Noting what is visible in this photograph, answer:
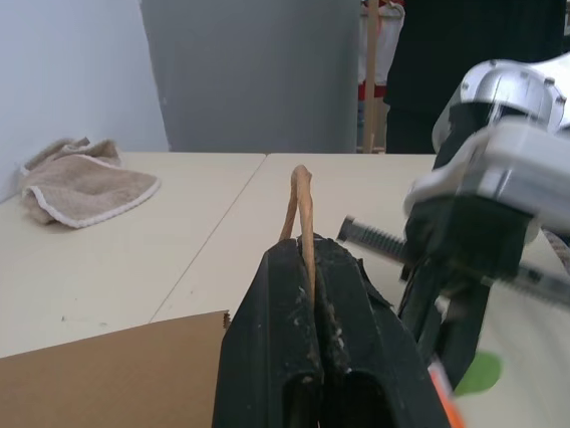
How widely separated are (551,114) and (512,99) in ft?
0.08

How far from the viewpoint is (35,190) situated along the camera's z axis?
52.9 cm

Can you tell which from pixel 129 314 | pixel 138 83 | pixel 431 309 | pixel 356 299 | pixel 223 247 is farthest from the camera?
pixel 138 83

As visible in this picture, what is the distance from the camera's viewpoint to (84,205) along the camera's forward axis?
54.8cm

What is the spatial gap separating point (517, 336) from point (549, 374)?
1.43 inches

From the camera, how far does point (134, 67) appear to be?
2.881 ft

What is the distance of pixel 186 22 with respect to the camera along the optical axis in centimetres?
89.6

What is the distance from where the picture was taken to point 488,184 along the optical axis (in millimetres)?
135

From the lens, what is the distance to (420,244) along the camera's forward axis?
18.6 centimetres

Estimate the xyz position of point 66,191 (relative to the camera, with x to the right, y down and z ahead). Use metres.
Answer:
(-0.313, -0.033, 0.556)

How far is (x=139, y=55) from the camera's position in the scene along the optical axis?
88.9 centimetres

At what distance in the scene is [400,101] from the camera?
2.768 feet

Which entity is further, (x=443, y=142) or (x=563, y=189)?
(x=443, y=142)

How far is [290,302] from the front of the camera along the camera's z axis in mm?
64

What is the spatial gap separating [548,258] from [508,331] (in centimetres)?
11.9

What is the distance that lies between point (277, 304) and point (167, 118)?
102.3cm

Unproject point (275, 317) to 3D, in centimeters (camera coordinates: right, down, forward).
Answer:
(-0.1, 1.6, 6.2)

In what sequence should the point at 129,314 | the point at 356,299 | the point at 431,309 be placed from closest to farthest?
1. the point at 356,299
2. the point at 431,309
3. the point at 129,314

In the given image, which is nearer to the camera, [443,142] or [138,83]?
[443,142]

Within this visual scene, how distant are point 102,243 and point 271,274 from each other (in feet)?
1.56

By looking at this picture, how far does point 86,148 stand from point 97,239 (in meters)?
0.25

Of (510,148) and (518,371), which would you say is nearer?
(510,148)

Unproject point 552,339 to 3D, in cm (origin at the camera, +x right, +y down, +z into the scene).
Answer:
(21.1, 9.9, 31.5)
